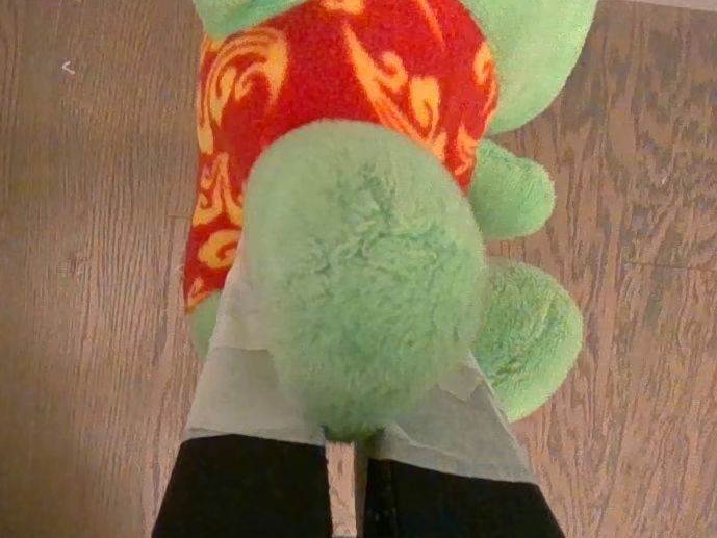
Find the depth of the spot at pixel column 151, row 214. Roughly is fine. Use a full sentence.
The spot at pixel column 151, row 214 has a depth from the camera of 55 cm.
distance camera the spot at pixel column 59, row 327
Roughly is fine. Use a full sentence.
The spot at pixel column 59, row 327 has a depth from the camera of 54 cm.
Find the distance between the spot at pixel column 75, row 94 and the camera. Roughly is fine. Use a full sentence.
From where the picture was taken, the spot at pixel column 75, row 94 is about 53 cm away.
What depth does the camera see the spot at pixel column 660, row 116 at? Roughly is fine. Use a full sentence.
From the viewpoint of this photo, the spot at pixel column 660, row 116 is 62 cm away.
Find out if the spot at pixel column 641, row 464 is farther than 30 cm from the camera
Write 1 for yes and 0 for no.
1
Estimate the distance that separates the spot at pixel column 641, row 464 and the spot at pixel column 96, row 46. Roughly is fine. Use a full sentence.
The 3D distance between the spot at pixel column 641, row 464 and the spot at pixel column 96, row 46 comes to 60 cm.
